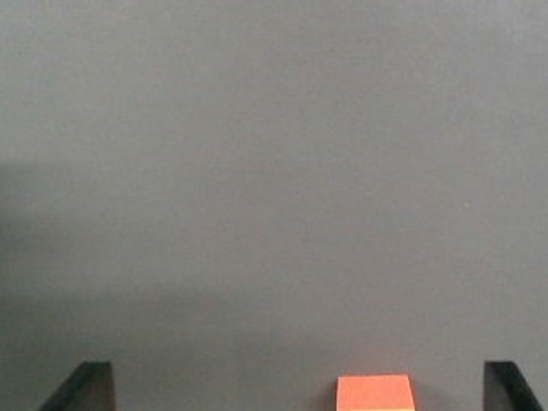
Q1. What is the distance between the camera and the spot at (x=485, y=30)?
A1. 49 centimeters

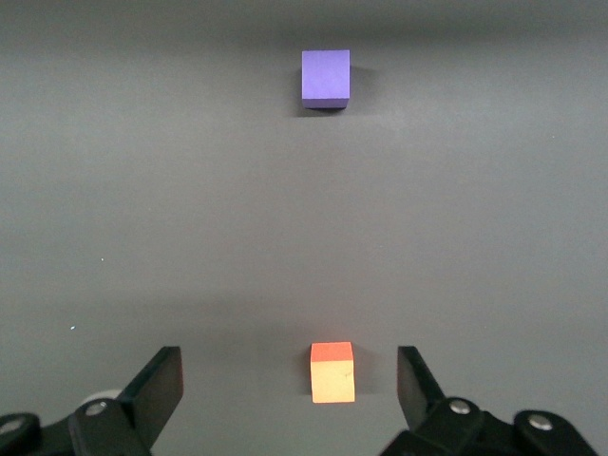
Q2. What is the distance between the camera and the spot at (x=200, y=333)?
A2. 58 centimeters

